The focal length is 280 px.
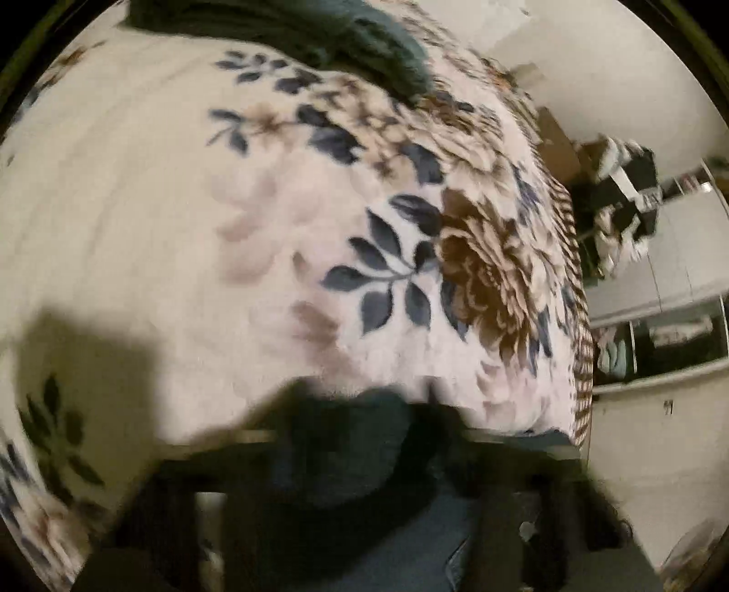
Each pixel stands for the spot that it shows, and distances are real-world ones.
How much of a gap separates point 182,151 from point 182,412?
0.117 m

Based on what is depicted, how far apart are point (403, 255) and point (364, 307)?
0.042 m

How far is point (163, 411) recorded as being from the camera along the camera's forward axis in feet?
0.247

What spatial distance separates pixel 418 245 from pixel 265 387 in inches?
4.56

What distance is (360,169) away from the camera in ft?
0.490

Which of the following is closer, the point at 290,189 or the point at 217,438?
the point at 217,438

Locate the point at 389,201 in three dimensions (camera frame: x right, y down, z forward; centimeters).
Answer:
(1.2, -6.4, 15.6)

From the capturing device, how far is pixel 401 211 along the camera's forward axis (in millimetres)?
159

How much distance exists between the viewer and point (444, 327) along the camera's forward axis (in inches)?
6.29

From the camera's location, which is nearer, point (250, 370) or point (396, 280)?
point (250, 370)

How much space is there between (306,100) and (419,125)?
10.8 centimetres

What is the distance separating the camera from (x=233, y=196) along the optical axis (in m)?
0.105

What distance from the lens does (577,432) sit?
0.963 feet

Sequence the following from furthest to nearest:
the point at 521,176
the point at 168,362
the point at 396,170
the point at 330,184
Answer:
1. the point at 521,176
2. the point at 396,170
3. the point at 330,184
4. the point at 168,362

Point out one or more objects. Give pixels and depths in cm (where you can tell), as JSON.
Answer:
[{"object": "pants", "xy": [346, 460]}, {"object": "bed blanket", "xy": [191, 218], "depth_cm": 9.4}]

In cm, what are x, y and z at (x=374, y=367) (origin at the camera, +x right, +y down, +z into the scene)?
(0.2, 2.8, 12.9)

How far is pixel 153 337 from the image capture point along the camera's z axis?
7.9cm

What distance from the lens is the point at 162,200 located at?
0.087m
